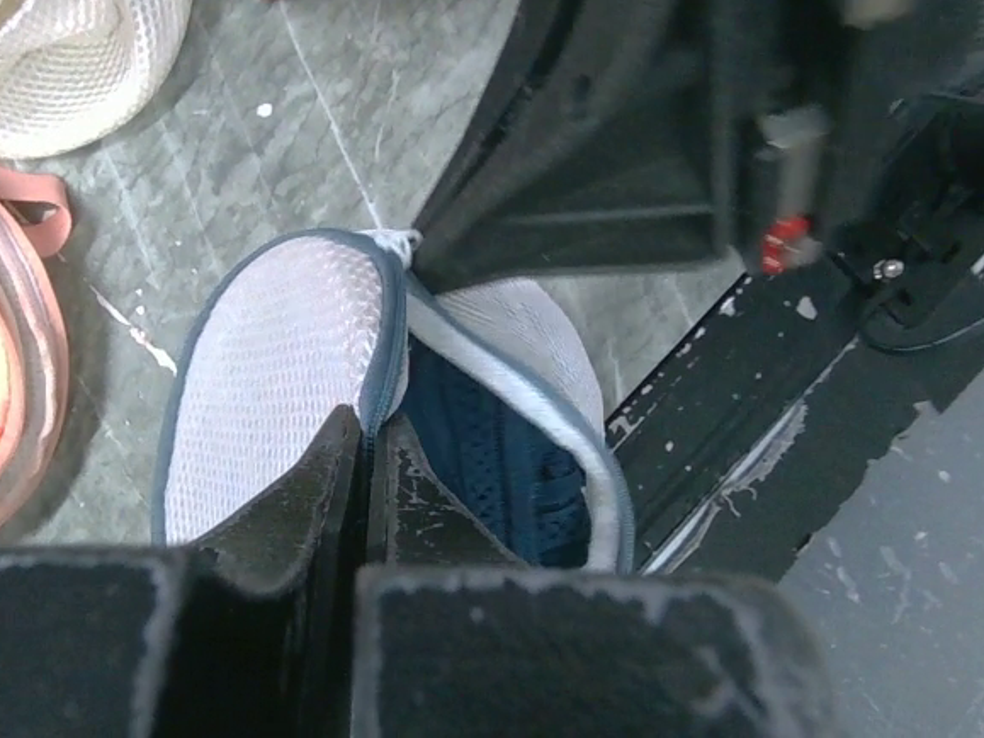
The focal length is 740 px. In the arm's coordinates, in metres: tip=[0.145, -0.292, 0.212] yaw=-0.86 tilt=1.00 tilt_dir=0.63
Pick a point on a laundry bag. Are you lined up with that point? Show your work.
Laundry bag: at (322, 334)
Going straight down, the gripper lands at: (346, 417)
Offset right in the image ≈ -0.011 m
Offset up in the image ≈ 0.020 m
Image right, in the arm's axes = (cos(yaw), sin(yaw)) = (cos(-0.86), sin(-0.86)) = (0.652, -0.758)
Image up, in the arm's axes = (-sin(yaw), cos(yaw)) = (0.758, 0.652)
Move = offset right × image right + offset up × image up = -0.011 × (0.652, -0.758) + 0.020 × (0.758, 0.652) = (0.008, 0.021) m
Target = tip + move = (0.145, -0.292) + (0.008, 0.021) = (0.153, -0.271) m
Distance to move = √(0.008² + 0.021²) = 0.022 m
Lined up (within 0.02 m)? 0.022 ≥ 0.02, so no
